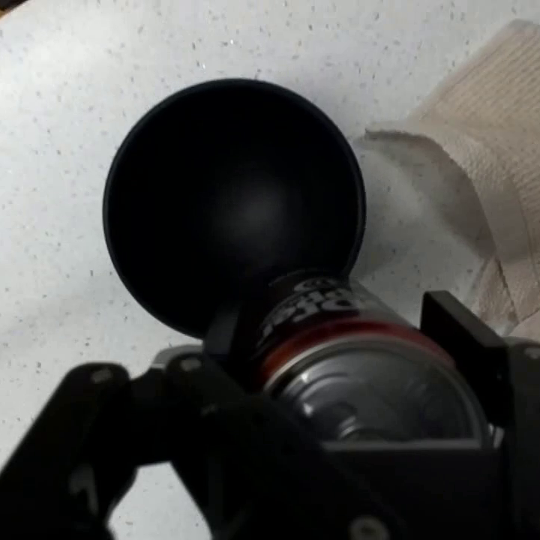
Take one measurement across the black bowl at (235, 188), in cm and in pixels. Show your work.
Physical size ≈ 12.1 cm
Edge pixels: (108, 249), (348, 145)
Size in pixels = √((348 − 108)² + (249 − 145)²) = 262 px
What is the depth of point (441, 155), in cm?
30.9
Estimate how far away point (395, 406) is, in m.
0.129
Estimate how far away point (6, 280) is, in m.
0.311
